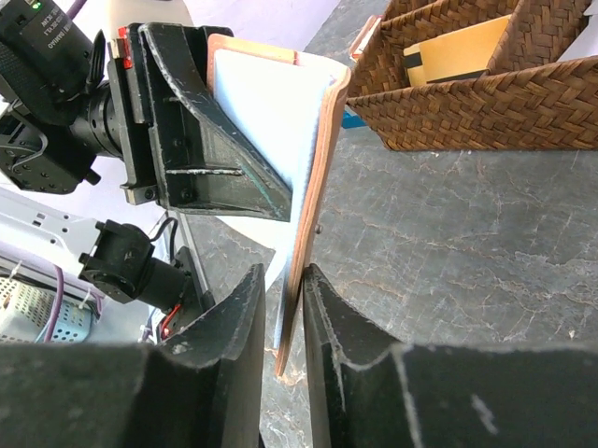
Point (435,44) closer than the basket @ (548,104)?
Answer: no
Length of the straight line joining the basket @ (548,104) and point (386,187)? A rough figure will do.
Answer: around 16 cm
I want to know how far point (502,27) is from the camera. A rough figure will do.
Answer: around 32 cm
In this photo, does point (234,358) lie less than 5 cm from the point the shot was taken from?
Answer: no
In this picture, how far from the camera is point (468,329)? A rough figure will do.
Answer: around 26 cm
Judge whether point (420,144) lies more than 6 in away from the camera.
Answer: yes
